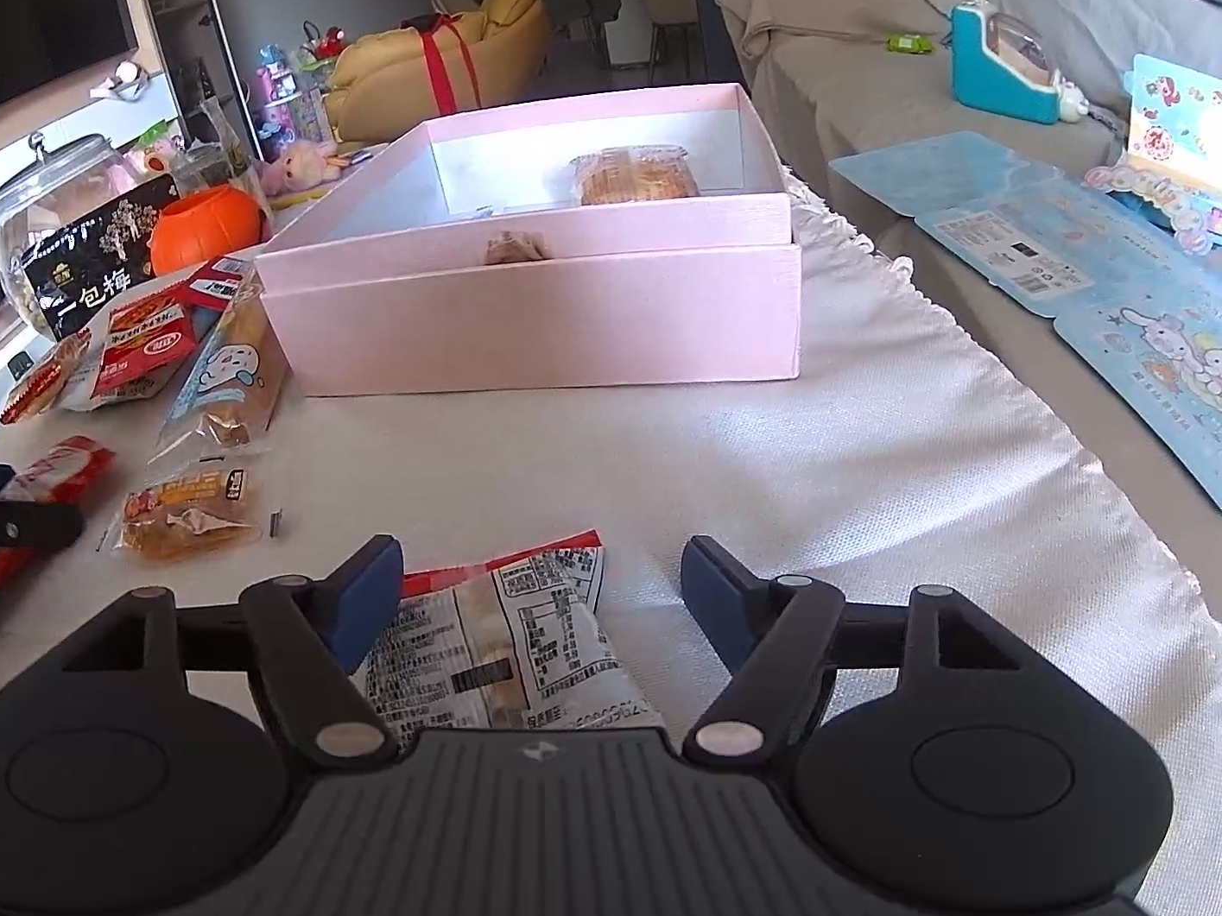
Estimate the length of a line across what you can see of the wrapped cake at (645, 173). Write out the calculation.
Actual size ≈ 6.0 cm
Endpoints: (573, 179), (690, 170)
Apparent size = √((690 - 573)² + (179 - 170)²) = 117 px
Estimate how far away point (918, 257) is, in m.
0.499
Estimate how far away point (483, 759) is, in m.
0.054
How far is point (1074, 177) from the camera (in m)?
0.476
